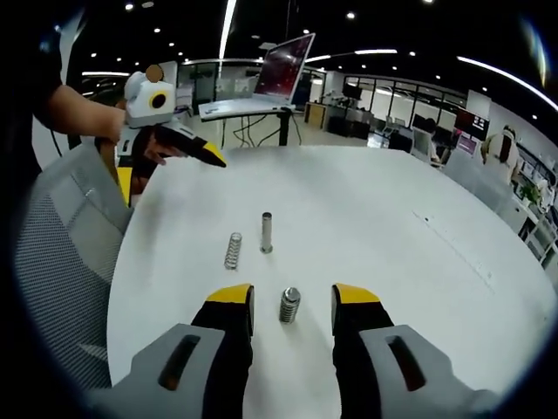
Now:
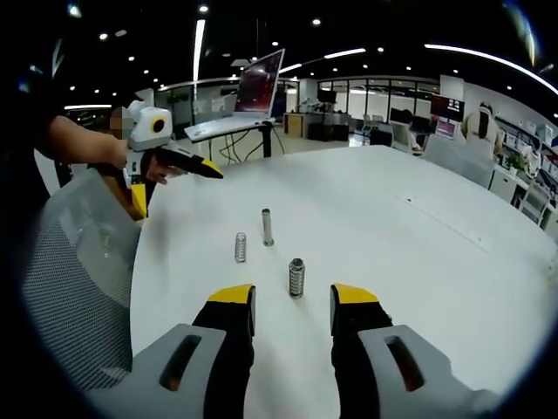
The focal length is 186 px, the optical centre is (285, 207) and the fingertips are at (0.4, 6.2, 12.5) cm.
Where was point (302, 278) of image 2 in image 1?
[296, 309]
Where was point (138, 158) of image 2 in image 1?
[132, 136]
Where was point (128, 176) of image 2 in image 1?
[117, 156]
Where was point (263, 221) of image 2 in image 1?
[263, 226]
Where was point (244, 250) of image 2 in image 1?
[238, 254]
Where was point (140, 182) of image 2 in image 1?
[129, 164]
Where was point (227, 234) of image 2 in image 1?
[223, 231]
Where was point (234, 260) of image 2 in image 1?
[224, 266]
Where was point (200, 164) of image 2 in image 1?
[202, 148]
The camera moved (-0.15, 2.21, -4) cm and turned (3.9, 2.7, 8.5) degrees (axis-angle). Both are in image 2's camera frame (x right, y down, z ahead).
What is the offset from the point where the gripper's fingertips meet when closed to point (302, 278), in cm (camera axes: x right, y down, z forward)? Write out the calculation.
Same point in image 1: (296, 309)
Lens distortion: too large to triangulate
Estimated depth ≈ 18.8 cm
Right of the camera ≈ 1.8 cm
Down from the camera ≈ 7.7 cm
From the fingertips = (right, down, depth) - fingertips = (1.8, 7.7, 18.8) - (0.4, 6.2, 12.5) = (1.4, 1.5, 6.3) cm
Between the fingers? no
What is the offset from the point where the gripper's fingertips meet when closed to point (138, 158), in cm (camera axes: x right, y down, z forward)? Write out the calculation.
Same point in image 1: (132, 136)
Lens distortion: too large to triangulate
Estimated depth ≈ 20.2 cm
Right of the camera ≈ -21.7 cm
Down from the camera ≈ -7.1 cm
From the fingertips = (right, down, depth) - fingertips = (-21.7, -7.1, 20.2) - (0.4, 6.2, 12.5) = (-22.1, -13.3, 7.7) cm
Between the fingers? no
